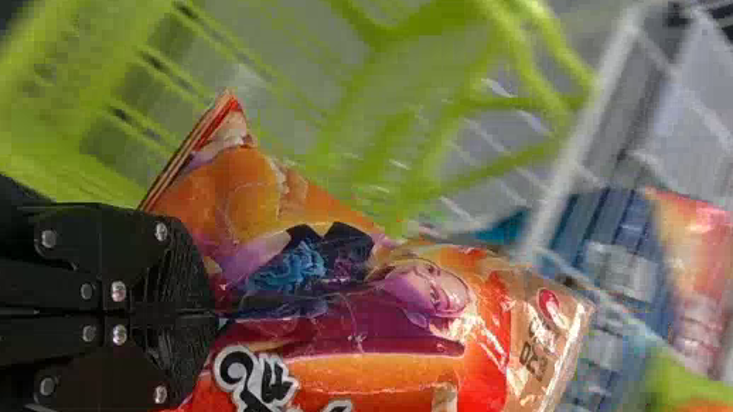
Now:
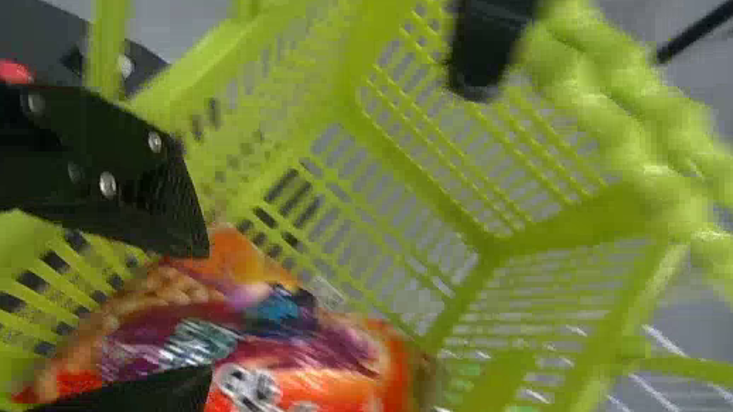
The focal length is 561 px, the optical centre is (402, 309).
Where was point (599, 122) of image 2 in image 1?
out of view
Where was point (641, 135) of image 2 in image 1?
out of view
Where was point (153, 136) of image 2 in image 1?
on the gripper
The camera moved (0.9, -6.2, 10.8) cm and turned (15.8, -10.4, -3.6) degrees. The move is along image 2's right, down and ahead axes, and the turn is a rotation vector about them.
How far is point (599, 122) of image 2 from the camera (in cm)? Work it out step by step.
Same point in image 1: out of view, so can't triangulate
Estimated depth ≈ 12.0 cm
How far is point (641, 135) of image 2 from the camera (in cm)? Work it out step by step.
Same point in image 1: out of view, so can't triangulate
Estimated depth ≈ 12.3 cm
